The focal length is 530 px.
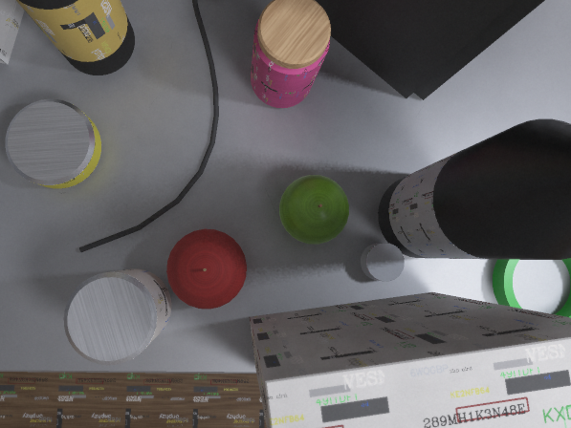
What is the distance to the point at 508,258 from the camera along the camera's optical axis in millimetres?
368

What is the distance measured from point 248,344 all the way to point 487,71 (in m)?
0.388

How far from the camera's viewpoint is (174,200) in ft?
1.763

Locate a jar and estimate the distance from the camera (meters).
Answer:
(289, 50), 0.432 meters

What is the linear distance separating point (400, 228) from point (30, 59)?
0.412 metres

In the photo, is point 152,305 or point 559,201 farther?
point 152,305

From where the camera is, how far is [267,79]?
482mm

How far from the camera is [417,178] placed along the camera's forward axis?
0.464 metres

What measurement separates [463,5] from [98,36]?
1.000ft

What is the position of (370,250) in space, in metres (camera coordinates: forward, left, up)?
(0.532, -0.084, -0.036)

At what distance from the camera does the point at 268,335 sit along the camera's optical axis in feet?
1.327

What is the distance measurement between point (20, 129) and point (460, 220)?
40.4cm

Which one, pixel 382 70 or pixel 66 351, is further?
pixel 382 70

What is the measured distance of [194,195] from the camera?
1.785ft

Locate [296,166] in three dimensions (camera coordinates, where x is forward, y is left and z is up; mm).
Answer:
(557, -11, 50)

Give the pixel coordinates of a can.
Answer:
(53, 143)

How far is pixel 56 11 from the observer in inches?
15.76

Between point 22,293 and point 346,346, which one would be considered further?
point 22,293

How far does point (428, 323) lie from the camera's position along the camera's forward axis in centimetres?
37.4
